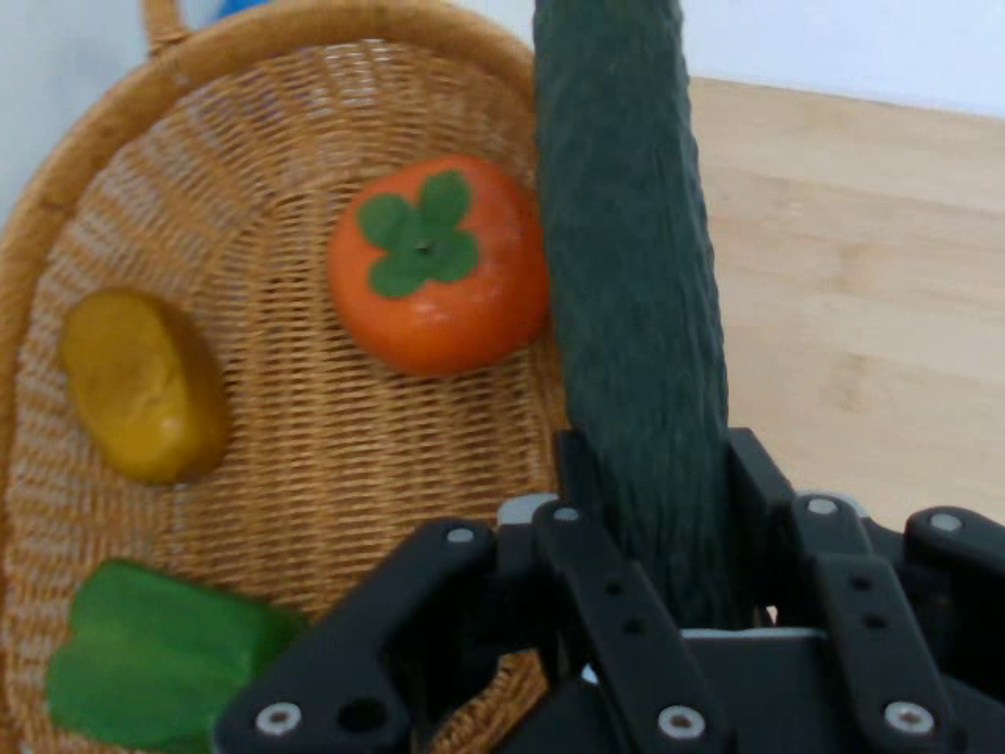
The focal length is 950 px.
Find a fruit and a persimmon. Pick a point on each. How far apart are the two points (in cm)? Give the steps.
Fruit: pixel (145, 380), depth ~ 37.8 cm
Persimmon: pixel (437, 267), depth ~ 35.1 cm
Offset in the image plane ~ 12.4 cm
Depth offset = 37.8 - 35.1 = 2.7 cm
Distance = sqrt(offset in the image plane**2 + depth offset**2) = sqrt(12.4**2 + 2.7**2) = 12.7 cm
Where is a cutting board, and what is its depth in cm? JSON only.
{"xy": [856, 212], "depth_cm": 39.9}
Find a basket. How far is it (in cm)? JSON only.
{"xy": [197, 189], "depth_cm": 44.8}
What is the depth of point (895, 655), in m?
0.10
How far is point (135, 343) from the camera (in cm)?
38.5
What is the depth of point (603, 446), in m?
0.18
